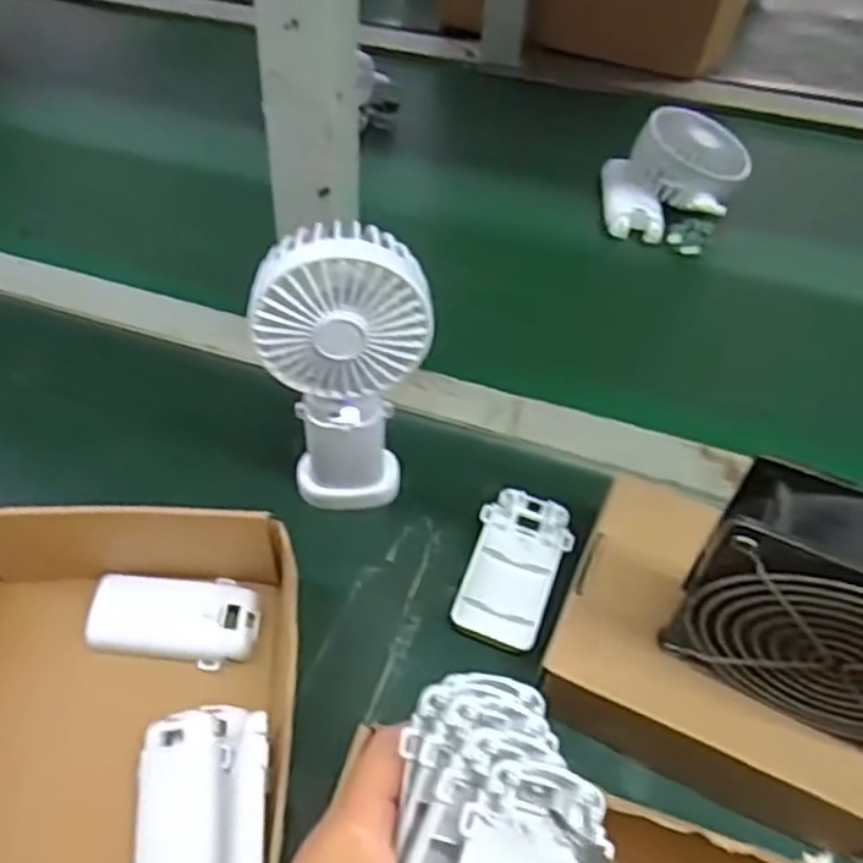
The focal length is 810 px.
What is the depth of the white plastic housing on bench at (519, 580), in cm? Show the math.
Edges: (540, 498), (488, 643)
Physical size ≈ 8.9 cm
Apparent size = √((540 − 488)² + (643 − 498)²) = 154 px
Distance = focal length × physical size ÷ apparent size = 810 × 8.9 ÷ 154 = 46.8 cm
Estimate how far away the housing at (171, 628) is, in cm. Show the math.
Edges: (90, 603), (258, 635)
Physical size ≈ 9.8 cm
Apparent size = √((258 − 90)² + (635 − 603)²) = 171 px
Distance = focal length × physical size ÷ apparent size = 810 × 9.8 ÷ 171 = 46.4 cm
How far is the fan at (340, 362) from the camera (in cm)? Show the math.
Edges: (340, 222), (340, 509)
Physical size ≈ 15.7 cm
Apparent size = 509 − 222 = 287 px
Distance = focal length × physical size ÷ apparent size = 810 × 15.7 ÷ 287 = 44.3 cm
